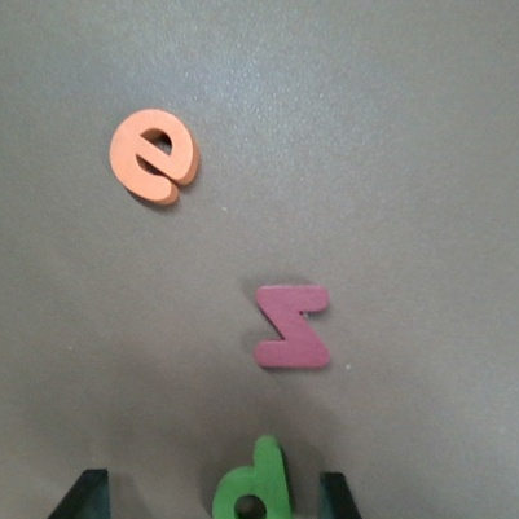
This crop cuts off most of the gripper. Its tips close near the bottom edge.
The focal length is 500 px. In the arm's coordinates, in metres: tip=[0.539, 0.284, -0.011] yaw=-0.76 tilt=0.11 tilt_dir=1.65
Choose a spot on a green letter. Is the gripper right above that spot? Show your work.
Green letter: at (253, 497)
Where the gripper would land: (217, 494)
Error right in the picture ≈ 0.012 m
Error up in the picture ≈ 0.000 m
Picture right, in the arm's axes = (cos(yaw), sin(yaw)) = (cos(-0.76), sin(-0.76)) = (0.725, -0.689)
Picture up, in the arm's axes = (-sin(yaw), cos(yaw)) = (0.689, 0.725)
Move = error right × picture right + error up × picture up = 0.012 × (0.725, -0.689) + 0.000 × (0.689, 0.725) = (0.009, -0.008) m
Target = tip + move = (0.539, 0.284) + (0.009, -0.008) = (0.548, 0.276) m
Distance to move = √(0.009² + (-0.008)²) = 0.012 m
Lined up (within 0.02 m)? 0.012 < 0.02, so yes
